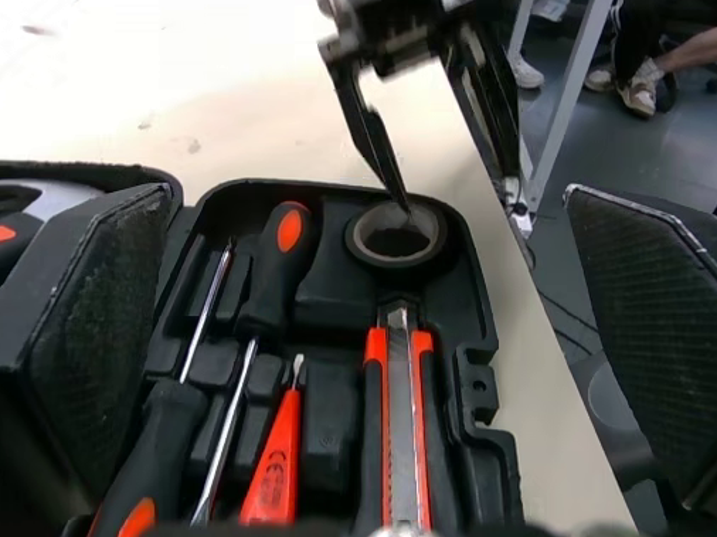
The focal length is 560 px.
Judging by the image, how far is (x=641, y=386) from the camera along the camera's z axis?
7.9 centimetres

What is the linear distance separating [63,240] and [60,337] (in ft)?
0.050

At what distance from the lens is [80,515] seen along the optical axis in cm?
6.8

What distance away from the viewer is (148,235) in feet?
0.283

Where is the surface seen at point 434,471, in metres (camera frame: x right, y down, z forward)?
(0.024, 0.066, 0.183)

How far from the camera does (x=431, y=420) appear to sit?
0.197m

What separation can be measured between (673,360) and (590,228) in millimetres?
28

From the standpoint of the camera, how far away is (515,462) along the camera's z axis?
0.190 meters

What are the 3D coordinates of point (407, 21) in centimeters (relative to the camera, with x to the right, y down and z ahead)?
(2.0, -10.2, 22.5)

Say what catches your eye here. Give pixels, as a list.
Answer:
- grey floor [680, 149]

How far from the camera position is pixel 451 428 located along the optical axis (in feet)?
0.648

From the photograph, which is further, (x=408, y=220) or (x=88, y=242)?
(x=408, y=220)

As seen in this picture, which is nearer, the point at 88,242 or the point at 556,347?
the point at 88,242

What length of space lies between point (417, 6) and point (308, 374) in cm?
15.2

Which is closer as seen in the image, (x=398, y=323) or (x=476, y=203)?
(x=398, y=323)

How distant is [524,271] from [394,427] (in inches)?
6.00

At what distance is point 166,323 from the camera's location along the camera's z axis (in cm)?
21.5

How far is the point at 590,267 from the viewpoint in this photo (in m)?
0.093
